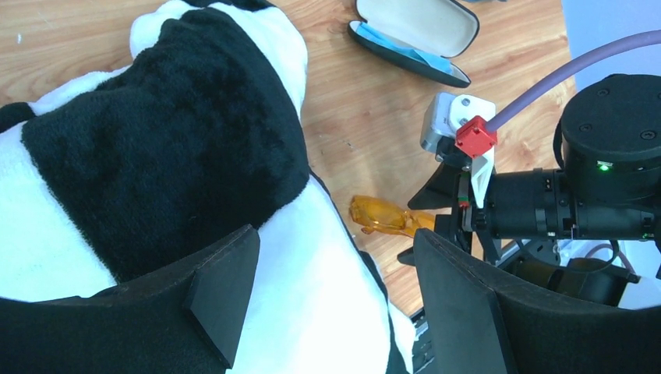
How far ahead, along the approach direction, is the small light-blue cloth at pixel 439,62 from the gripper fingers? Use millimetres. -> Approx. 289 millimetres.
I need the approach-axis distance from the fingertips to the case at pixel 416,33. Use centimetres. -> Approx. 32.1 centimetres.
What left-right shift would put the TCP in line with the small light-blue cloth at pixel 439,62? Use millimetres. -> 116 millimetres right.
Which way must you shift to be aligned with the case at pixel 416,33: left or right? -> Right.
